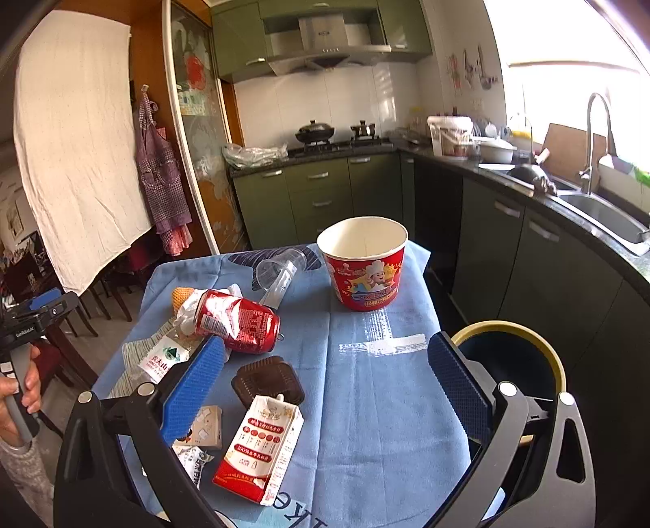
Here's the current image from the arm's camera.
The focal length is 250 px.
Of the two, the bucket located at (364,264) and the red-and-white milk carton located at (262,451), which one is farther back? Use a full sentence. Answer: In this photo, of the bucket located at (364,264) and the red-and-white milk carton located at (262,451), the more distant one is the bucket.
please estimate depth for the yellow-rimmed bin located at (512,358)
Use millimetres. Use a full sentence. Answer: Measured from the camera, the yellow-rimmed bin located at (512,358) is 337 millimetres away.
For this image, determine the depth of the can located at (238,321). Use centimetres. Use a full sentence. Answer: In this image, the depth of the can located at (238,321) is roughly 31.1 centimetres.
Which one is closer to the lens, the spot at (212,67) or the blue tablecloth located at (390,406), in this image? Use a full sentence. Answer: Depth-wise, of the spot at (212,67) and the blue tablecloth located at (390,406), the nearer is the blue tablecloth located at (390,406).
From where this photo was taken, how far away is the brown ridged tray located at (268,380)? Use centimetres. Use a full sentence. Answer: The estimated depth of the brown ridged tray located at (268,380) from the camera is 24.8 centimetres.
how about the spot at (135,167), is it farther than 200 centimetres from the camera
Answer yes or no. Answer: No
